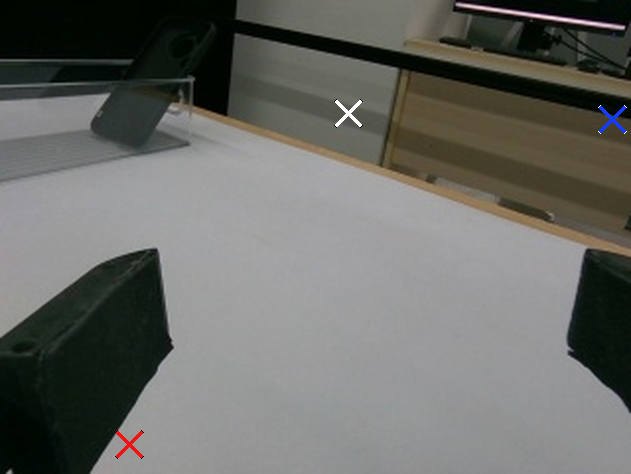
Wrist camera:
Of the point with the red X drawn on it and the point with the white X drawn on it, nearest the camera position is the point with the red X drawn on it.
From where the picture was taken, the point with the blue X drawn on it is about 119 centimeters away.
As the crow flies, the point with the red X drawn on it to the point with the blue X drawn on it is 144 centimeters.
